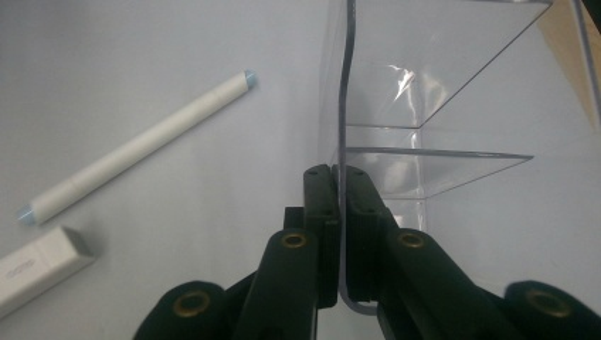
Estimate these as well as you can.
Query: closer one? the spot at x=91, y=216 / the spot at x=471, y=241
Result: That's the spot at x=91, y=216.
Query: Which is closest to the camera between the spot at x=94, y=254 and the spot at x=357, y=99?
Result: The spot at x=94, y=254 is the nearer one.
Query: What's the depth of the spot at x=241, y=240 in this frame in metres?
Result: Around 0.181 m.
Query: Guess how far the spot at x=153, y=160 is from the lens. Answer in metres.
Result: 0.187 m.
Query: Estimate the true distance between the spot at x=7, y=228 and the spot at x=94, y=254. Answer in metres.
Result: 0.046 m
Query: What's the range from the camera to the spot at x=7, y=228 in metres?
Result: The camera is 0.162 m from the spot at x=7, y=228.
